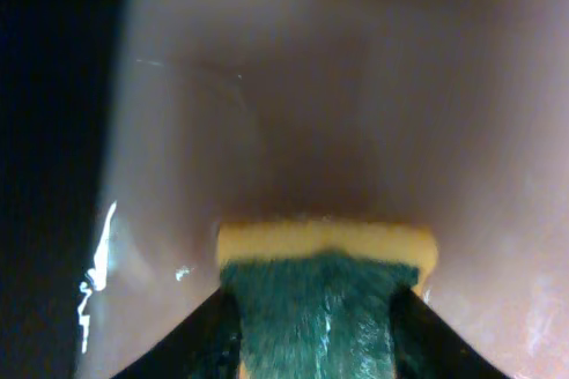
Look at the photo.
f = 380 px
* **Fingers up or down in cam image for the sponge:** up
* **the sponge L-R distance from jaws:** right: 0.3 centimeters
